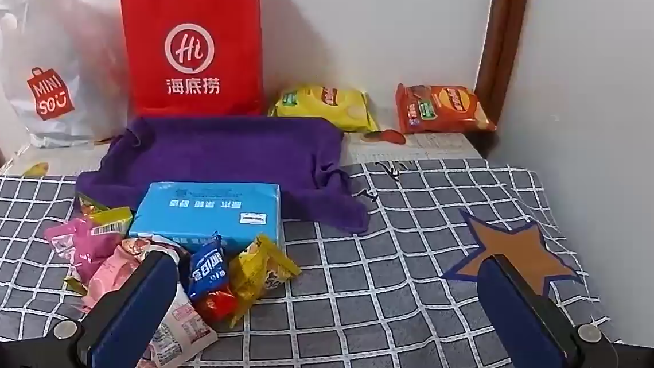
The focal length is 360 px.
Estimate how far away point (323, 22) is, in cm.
62.4
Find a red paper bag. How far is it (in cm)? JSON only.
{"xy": [191, 28], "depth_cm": 49.6}
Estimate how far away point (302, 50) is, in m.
0.649
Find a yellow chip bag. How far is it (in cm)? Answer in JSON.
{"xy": [344, 108], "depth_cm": 62.5}
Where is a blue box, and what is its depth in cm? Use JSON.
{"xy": [185, 215], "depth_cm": 33.5}
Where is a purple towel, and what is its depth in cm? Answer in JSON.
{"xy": [290, 152], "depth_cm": 53.8}
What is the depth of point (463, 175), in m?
0.521
